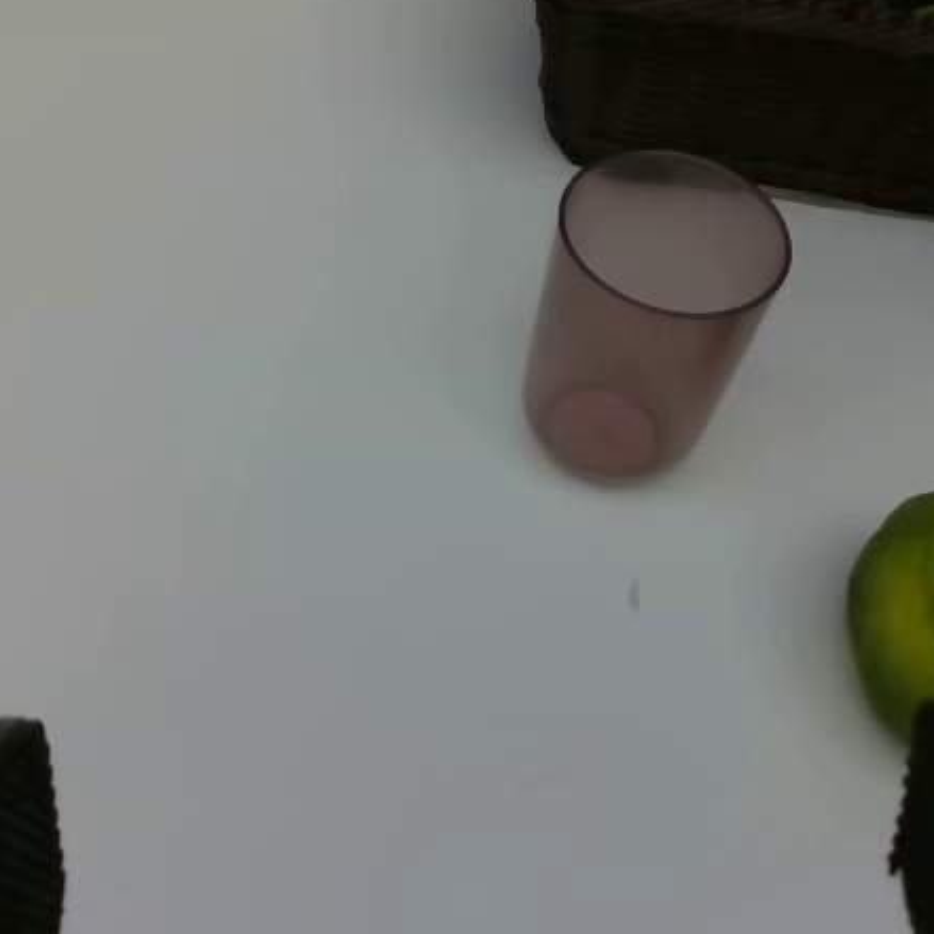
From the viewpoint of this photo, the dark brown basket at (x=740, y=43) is 0.458 m away.
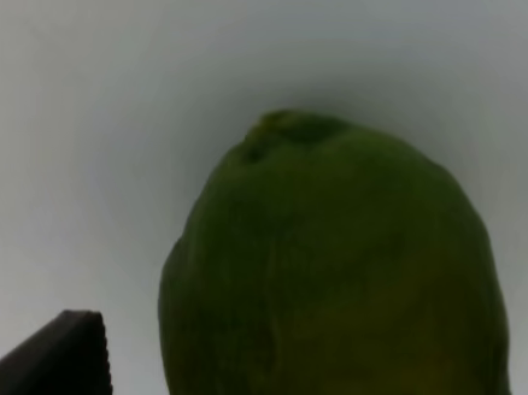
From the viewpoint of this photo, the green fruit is 0.108 m away.
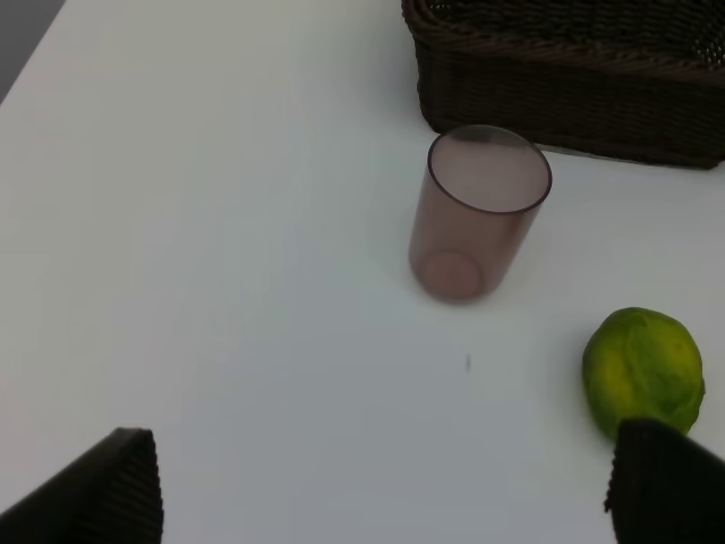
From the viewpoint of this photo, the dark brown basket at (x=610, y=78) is 0.459 m away.
